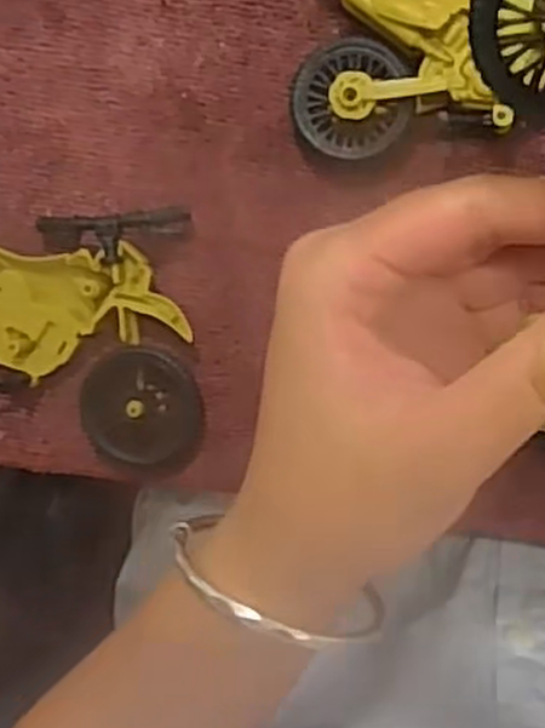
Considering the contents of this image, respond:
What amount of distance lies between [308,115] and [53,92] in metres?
0.09

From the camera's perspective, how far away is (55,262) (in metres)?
0.30

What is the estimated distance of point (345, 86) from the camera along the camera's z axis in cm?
26.7

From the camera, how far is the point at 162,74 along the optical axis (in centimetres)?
29.5

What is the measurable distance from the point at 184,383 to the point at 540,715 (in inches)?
6.54

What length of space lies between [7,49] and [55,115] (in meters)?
0.03

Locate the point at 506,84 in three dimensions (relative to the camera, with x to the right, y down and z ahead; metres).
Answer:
(0.045, -0.053, 0.167)

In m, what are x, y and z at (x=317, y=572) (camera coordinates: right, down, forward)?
(0.011, 0.047, 0.210)

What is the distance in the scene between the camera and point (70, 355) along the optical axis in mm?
300

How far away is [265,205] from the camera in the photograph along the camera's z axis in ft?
0.96

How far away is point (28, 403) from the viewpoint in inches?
12.15

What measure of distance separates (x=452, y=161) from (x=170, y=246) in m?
0.09

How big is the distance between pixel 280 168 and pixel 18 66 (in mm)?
92

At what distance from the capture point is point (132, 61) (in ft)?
0.97

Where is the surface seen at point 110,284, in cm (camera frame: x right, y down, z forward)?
(-5.0, -2.5, 29.2)

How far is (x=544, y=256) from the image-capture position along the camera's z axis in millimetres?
217

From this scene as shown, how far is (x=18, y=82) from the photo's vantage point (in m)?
0.30
